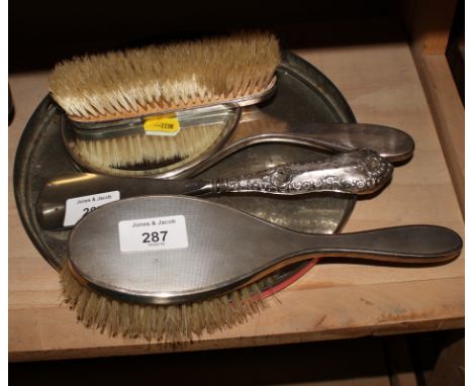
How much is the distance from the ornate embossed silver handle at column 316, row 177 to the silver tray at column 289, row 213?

Approximately 0.032 metres

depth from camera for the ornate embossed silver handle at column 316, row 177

Approximately 0.517 metres

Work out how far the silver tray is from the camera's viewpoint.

Approximately 0.530 metres

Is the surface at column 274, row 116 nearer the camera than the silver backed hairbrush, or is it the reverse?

The silver backed hairbrush

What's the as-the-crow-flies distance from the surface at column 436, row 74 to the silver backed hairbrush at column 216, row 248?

Approximately 0.221 metres

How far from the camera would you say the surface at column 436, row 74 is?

Approximately 0.580 metres

